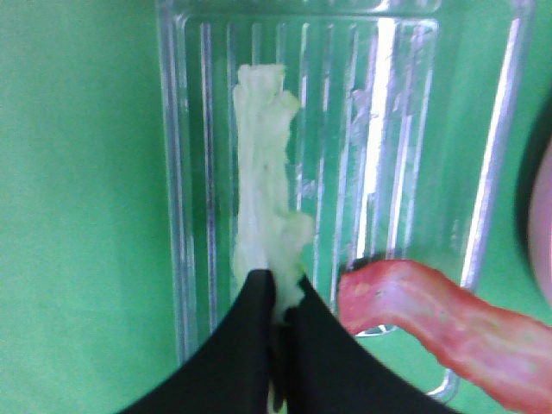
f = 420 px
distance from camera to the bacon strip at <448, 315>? 20.7 centimeters.
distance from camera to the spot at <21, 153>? 18.0 centimeters.
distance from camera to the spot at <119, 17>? 17.2 centimeters.
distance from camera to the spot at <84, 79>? 17.7 centimeters.
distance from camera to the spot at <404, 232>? 23.6 centimeters.
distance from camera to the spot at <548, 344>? 16.7 centimeters.
